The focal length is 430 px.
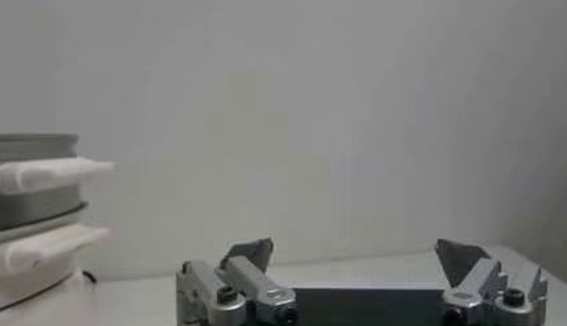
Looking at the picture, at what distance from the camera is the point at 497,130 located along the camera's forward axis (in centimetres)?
65.7

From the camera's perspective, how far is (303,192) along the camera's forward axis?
0.693 meters

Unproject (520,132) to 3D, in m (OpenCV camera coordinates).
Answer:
(0.381, -0.048, 0.654)

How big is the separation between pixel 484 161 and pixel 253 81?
15.38 inches

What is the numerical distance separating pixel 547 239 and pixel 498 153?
165 millimetres

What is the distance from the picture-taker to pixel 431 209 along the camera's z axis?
678 millimetres

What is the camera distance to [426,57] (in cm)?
65.6

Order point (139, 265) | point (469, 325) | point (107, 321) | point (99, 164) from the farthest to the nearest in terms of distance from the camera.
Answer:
1. point (139, 265)
2. point (107, 321)
3. point (99, 164)
4. point (469, 325)

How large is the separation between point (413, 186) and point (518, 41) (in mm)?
287

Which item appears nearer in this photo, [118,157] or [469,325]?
[469,325]

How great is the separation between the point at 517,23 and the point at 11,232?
697 millimetres

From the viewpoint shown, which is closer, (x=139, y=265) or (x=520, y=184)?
(x=520, y=184)

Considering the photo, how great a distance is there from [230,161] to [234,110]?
8.1cm

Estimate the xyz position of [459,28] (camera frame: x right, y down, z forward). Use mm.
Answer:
(278, -213, 647)

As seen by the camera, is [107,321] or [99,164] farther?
[107,321]

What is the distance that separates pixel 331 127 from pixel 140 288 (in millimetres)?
373

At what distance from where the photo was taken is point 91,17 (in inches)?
27.46

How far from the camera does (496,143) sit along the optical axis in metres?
0.659

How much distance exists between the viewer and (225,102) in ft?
2.263

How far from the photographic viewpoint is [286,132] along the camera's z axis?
0.687 metres

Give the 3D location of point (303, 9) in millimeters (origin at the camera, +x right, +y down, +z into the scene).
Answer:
(32, -239, 666)

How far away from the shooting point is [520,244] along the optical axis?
2.199ft

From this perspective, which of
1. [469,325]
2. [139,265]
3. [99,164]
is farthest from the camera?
[139,265]
